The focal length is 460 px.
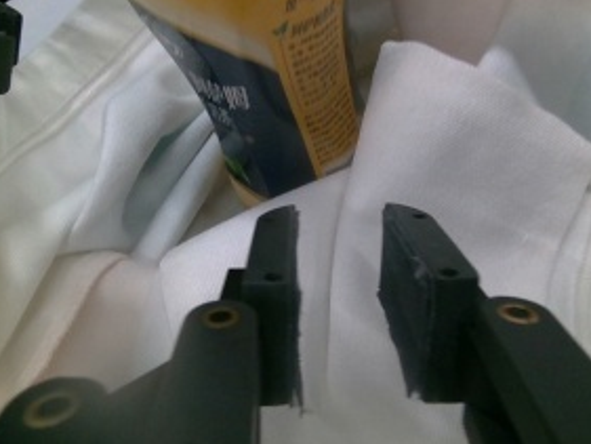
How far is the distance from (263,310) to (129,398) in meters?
0.023

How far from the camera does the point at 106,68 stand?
0.225m

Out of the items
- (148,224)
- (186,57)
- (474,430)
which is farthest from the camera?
(148,224)

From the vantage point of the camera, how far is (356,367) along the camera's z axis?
10.7 cm

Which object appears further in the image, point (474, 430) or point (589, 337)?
point (589, 337)

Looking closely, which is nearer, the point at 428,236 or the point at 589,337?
the point at 428,236

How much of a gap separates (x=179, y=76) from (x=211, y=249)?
90mm

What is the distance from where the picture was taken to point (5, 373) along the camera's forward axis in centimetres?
13.7

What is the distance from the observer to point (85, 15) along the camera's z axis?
21.3 centimetres

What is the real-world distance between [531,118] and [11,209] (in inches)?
7.02

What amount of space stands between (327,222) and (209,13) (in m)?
0.057

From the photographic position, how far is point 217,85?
4.71 inches

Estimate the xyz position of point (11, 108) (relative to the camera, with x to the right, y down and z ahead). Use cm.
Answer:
(-11.8, -4.7, 18.9)

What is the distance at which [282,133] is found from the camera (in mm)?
135

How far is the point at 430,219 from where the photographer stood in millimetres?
93

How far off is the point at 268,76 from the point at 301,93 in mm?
13

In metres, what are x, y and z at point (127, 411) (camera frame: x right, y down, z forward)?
(-0.022, 0.025, 0.061)

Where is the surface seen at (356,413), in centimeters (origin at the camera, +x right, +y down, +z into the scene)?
(1.6, 4.9, 11.7)

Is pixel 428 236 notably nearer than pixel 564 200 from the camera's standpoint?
Yes

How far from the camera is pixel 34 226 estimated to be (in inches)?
6.22

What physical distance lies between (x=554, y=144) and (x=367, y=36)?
0.079m

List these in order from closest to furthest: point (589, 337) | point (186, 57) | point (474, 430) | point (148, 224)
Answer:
point (474, 430) → point (186, 57) → point (589, 337) → point (148, 224)

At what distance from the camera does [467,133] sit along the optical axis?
4.45 inches
